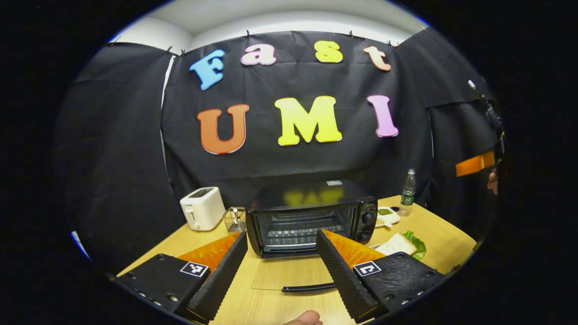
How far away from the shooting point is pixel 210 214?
1.613ft

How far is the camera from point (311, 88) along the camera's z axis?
2.434 feet

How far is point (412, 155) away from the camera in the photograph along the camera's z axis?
2.300ft

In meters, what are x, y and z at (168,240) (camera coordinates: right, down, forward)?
(-0.447, 0.327, 0.365)

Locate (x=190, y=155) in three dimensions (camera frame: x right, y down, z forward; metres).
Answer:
(-0.539, -0.049, 0.723)

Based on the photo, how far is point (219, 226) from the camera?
515 mm

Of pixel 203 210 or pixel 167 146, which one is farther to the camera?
pixel 167 146

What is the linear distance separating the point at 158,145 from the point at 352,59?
131.0 cm

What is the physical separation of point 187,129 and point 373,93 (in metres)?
1.08

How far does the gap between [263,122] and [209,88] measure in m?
0.41

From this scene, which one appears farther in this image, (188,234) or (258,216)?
(188,234)

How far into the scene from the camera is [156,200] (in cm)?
58.0

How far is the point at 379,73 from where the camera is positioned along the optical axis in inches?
27.18

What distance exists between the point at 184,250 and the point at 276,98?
0.86 metres

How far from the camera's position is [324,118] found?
75.2 cm

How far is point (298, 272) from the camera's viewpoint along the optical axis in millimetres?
281

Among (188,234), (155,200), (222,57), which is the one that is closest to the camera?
(188,234)

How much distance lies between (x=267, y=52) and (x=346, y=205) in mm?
994

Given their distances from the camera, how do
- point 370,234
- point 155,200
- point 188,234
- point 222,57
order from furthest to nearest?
point 222,57 → point 155,200 → point 188,234 → point 370,234

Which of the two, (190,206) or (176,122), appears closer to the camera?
(190,206)

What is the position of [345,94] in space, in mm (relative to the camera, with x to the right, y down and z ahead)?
(315, -432, 737)

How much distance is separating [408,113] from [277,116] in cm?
79.6

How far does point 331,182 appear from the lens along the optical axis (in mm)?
507
